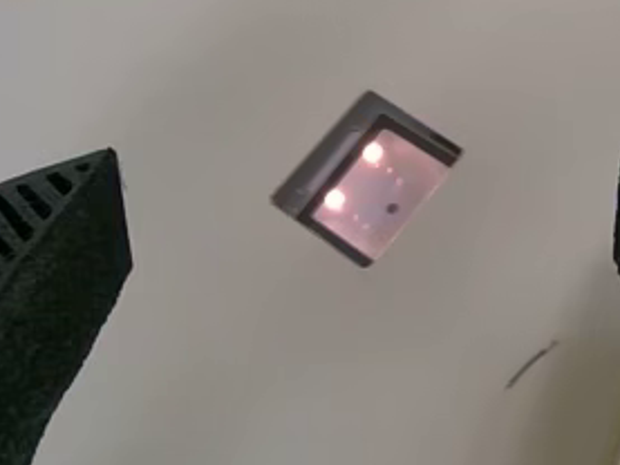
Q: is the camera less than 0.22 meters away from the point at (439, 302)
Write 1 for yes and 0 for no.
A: 0
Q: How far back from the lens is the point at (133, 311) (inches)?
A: About 14.0 inches.
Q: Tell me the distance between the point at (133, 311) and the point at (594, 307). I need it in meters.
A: Approximately 0.176 meters.
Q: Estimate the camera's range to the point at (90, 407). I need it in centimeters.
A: The depth is 34.3 centimeters.
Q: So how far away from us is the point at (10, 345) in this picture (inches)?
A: Close to 4.1 inches.
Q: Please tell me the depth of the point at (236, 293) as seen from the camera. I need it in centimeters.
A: Roughly 34.7 centimeters from the viewpoint.
